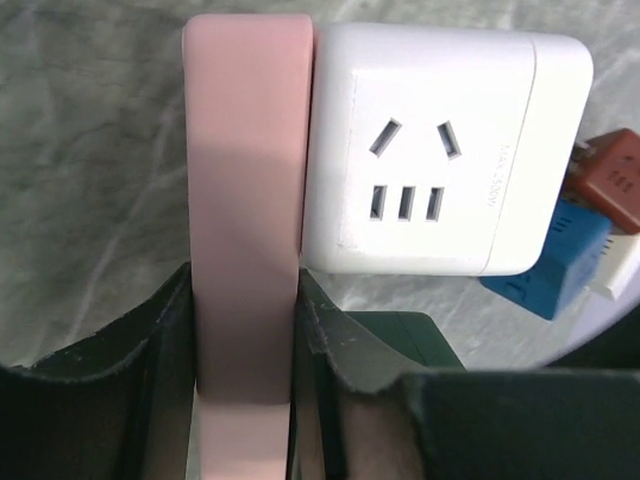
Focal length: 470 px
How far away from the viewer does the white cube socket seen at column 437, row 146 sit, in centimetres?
About 8.8 centimetres from the camera.
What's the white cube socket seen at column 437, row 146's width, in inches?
roughly 2.0 inches
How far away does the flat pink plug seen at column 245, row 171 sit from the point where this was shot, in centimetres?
It's 9.6 centimetres away.
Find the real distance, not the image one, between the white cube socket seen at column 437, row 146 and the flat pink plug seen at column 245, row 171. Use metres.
About 0.038 metres.
